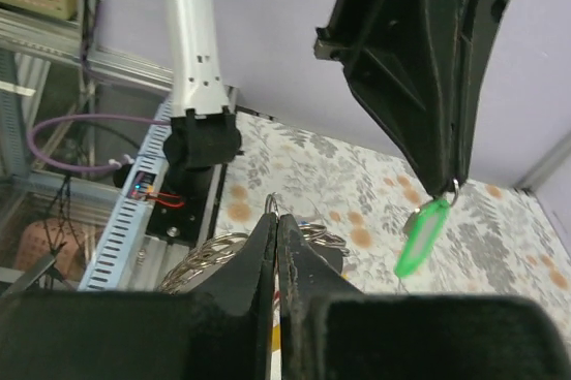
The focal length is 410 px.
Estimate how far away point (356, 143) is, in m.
0.92
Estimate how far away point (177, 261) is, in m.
0.52
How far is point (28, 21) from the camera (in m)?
0.78
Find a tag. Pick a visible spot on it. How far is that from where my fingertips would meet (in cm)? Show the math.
Where the fingertips would meet: at (278, 222), depth ~ 14.9 cm
Tag: at (425, 223), depth ~ 17.9 cm
Ahead = object depth - fingertip depth = 17.9 - 14.9 = 3.0 cm
Right of the fingertips ~ 6.5 cm
Down from the fingertips ~ 0.4 cm
Distance = sqrt(ahead**2 + right**2 + down**2) = sqrt(3.0**2 + 6.5**2 + 0.4**2) = 7.2 cm
